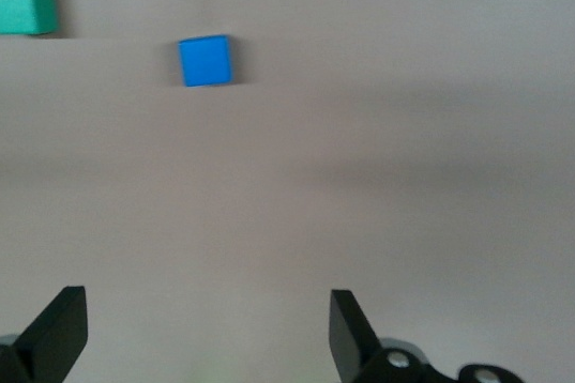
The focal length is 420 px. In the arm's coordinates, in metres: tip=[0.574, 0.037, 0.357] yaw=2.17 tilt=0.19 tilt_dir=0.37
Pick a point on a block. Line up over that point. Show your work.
Block: pixel (19, 8)
Spot straight below the gripper: (240, 110)
Offset right in the image ≈ -0.229 m
Offset up in the image ≈ 0.121 m
Image right, in the arm's axes = (cos(yaw), sin(yaw)) = (cos(2.17), sin(2.17)) = (-0.564, 0.826)
Image up, in the arm's axes = (-sin(yaw), cos(yaw)) = (-0.826, -0.564)
Move = offset right × image right + offset up × image up = -0.229 × (-0.564, 0.826) + 0.121 × (-0.826, -0.564) = (0.029, -0.257) m
Target = tip + move = (0.574, 0.037) + (0.029, -0.257) = (0.603, -0.220) m
Length of the move = √(0.029² + (-0.257)²) = 0.259 m
Lined up to begin with (within 0.02 m)? 0.259 ≥ 0.02, so no
